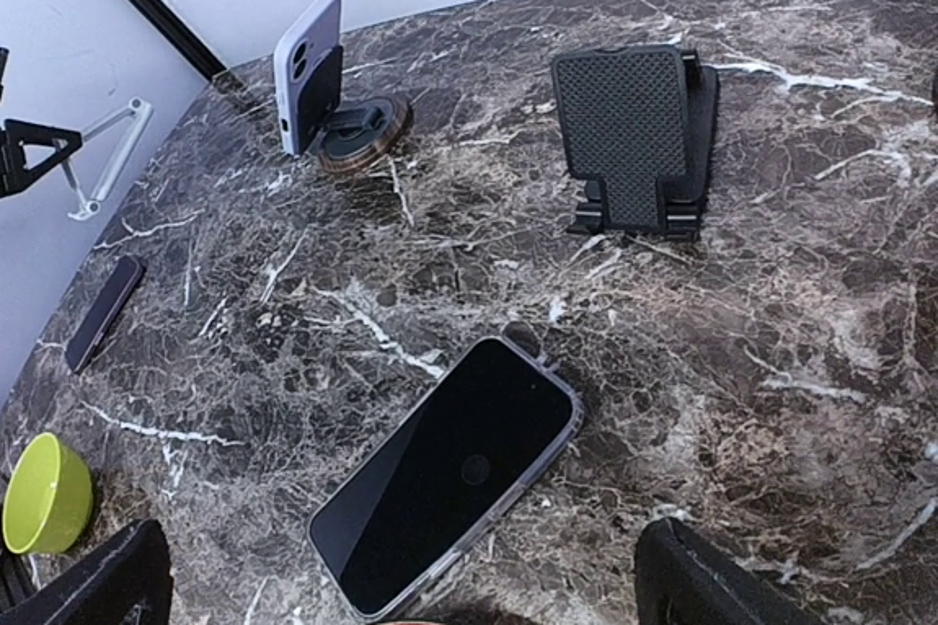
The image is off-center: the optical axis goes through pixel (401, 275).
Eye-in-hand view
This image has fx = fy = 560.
1. In the camera's frame, with x right, y forward, z up, what is the (x, y, z) position of the phone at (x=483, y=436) in millimetres?
(39, 254, -76)
